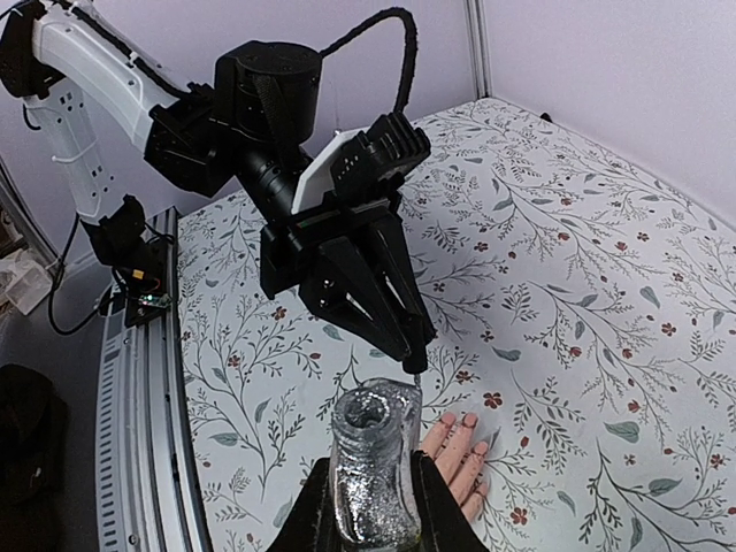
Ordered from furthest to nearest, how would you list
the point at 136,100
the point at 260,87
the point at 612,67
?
the point at 612,67
the point at 136,100
the point at 260,87

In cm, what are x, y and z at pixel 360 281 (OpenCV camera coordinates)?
(-0.5, 0.4, 22.2)

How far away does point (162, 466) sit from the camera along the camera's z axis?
32.3 cm

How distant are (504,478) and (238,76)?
345mm

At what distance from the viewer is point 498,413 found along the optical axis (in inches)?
12.02

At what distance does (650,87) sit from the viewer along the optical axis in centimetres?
43.5

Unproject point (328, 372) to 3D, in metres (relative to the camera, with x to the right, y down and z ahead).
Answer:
(-0.040, 0.096, 0.373)

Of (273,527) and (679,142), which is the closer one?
(273,527)

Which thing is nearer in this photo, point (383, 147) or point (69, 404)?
point (383, 147)

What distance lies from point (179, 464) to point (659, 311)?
0.509 m

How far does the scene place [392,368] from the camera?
362mm

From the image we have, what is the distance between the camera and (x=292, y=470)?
1.000ft

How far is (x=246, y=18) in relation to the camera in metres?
0.562

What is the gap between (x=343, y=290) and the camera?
24.1 cm

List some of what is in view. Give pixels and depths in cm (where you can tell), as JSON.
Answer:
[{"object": "nails", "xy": [468, 424], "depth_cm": 27.5}, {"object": "thin brush", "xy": [416, 376]}]

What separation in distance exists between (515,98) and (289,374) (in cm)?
72.1

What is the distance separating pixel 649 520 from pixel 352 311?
0.917ft

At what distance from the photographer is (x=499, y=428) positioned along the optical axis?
29.5 centimetres
